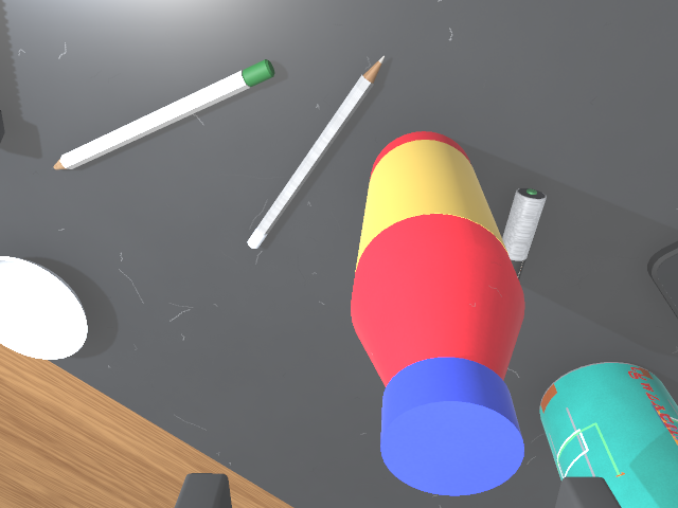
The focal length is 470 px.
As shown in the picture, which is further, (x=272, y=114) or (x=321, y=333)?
(x=321, y=333)

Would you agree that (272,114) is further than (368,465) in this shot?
No

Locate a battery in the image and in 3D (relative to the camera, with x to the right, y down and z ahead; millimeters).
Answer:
(522, 225), at (91, -14, 233)

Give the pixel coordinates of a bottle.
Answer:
(439, 319)

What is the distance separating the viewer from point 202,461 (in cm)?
135.4

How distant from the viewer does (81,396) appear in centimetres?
127.4

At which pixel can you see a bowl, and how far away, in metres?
[38,311], 0.311 metres

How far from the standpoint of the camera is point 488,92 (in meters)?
0.218

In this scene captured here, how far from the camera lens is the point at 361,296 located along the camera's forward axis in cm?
13.7

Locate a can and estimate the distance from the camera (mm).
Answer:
(616, 432), 240 mm

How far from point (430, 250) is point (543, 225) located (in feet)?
0.473

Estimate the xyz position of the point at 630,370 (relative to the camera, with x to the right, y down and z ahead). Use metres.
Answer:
(0.169, 0.068, 0.272)

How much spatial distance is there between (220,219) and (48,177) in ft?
0.328

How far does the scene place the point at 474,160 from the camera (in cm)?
23.4

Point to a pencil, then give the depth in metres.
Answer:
(316,153), 0.234 metres

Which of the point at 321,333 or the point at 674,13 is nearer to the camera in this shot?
the point at 674,13

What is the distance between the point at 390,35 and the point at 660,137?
13.4 cm

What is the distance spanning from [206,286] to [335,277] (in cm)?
8.1

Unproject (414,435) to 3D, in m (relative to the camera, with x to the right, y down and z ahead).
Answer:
(0.016, 0.038, 0.099)

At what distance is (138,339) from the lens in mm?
318

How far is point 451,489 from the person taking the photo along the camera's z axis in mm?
107

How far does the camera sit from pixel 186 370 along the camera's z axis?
328 mm
